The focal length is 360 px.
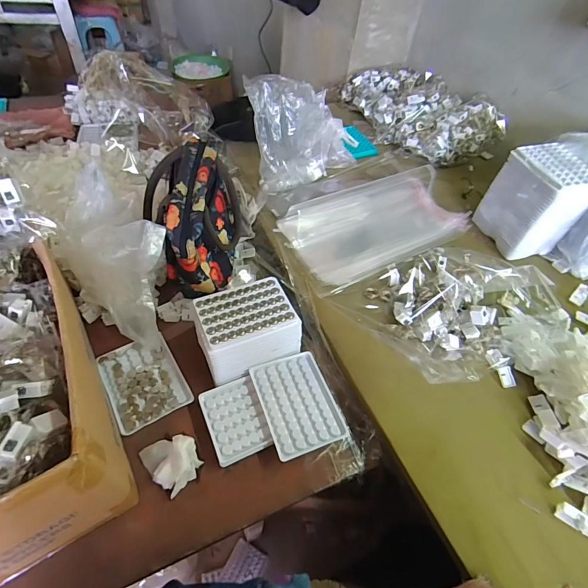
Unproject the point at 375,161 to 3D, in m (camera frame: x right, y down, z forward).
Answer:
(0.192, -0.314, 0.843)

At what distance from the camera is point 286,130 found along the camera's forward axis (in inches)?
28.19

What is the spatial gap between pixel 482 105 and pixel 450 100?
0.087 metres

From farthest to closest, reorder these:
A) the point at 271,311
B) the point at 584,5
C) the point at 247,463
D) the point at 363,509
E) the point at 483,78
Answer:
the point at 363,509 > the point at 483,78 > the point at 584,5 > the point at 271,311 > the point at 247,463

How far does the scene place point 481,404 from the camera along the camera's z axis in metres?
0.463

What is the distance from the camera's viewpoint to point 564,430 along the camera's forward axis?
0.433 meters

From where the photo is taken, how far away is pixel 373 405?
45.3cm

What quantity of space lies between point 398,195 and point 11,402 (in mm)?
715

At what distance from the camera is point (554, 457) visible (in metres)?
0.425

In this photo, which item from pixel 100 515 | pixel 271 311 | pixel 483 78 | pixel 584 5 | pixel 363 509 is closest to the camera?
pixel 100 515

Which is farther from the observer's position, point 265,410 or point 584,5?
point 584,5

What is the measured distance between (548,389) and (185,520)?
466mm

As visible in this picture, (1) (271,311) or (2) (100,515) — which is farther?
(1) (271,311)

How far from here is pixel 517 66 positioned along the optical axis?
32.12 inches

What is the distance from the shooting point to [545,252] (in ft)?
2.205

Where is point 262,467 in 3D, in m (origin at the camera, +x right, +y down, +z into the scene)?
(-0.038, 0.212, 0.434)

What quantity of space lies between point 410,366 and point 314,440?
16.0 cm

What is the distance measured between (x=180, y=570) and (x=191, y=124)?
1.082 meters

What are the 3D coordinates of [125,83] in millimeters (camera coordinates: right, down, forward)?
(-339, -423, 716)

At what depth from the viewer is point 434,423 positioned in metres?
0.441

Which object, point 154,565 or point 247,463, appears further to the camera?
point 247,463

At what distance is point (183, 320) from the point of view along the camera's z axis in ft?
1.835

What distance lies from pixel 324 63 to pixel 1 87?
148.4cm
